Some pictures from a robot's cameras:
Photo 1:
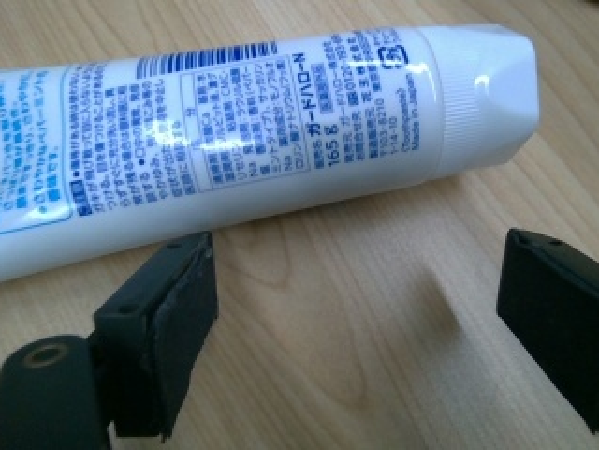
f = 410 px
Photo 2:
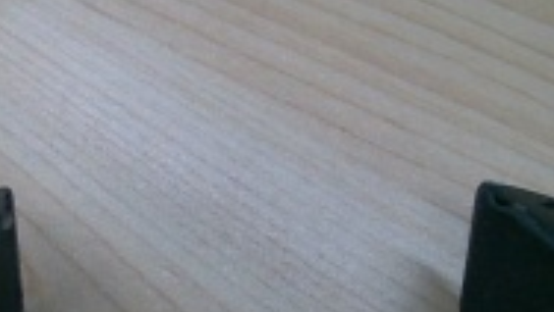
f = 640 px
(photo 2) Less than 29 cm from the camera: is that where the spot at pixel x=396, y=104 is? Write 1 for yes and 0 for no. 1
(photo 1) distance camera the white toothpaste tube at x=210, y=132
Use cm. Roughly 8.8 cm from the viewpoint.
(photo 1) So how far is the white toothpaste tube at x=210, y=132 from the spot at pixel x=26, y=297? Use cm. My estimate is 6.4 cm.
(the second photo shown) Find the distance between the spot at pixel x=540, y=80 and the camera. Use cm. The depth is 13.8 cm.
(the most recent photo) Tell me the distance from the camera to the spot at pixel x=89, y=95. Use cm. About 12.3 cm from the camera.
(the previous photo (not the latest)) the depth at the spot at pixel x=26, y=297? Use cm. Estimated at 10.5 cm.
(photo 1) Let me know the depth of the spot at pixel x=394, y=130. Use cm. Roughly 8.8 cm from the viewpoint.
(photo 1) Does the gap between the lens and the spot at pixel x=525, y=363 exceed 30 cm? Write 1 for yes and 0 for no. 0
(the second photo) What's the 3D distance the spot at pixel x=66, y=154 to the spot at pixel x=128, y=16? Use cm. 3.6 cm
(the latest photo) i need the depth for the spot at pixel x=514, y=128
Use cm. Depth: 13.1 cm.
